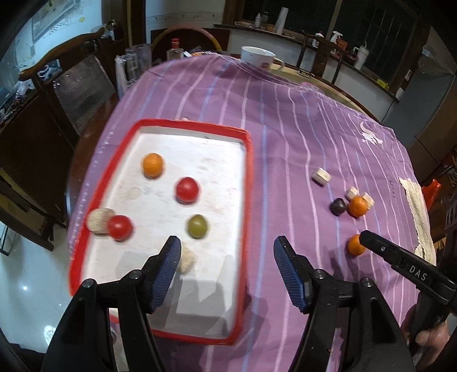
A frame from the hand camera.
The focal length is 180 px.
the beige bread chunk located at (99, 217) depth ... 6.7 inches
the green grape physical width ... 0.9 inches
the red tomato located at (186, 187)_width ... 1.1 inches
